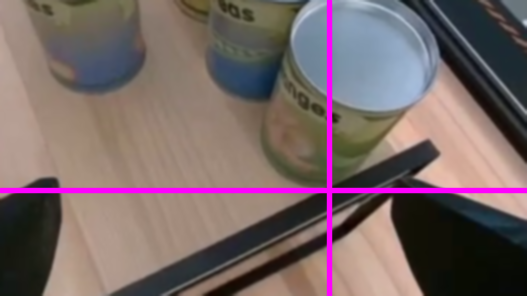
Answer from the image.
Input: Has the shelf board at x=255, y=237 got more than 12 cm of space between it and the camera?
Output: yes
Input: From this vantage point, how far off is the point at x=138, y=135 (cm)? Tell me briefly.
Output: Relative to the camera, the point at x=138, y=135 sits at a depth of 29.3 cm.
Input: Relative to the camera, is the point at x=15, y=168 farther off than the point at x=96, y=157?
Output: yes
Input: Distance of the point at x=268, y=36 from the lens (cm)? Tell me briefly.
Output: In this image, the depth of the point at x=268, y=36 is roughly 25.5 cm.
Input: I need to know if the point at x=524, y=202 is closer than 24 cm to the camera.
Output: no
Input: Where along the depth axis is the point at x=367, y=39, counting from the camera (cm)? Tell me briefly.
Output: The estimated depth of the point at x=367, y=39 from the camera is 23.3 cm.
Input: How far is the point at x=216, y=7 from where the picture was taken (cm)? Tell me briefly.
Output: From the lens, the point at x=216, y=7 is about 26.0 cm away.
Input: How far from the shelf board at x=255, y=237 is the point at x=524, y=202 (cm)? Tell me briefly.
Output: The distance separating the point at x=524, y=202 and the shelf board at x=255, y=237 is roughly 33.6 cm.
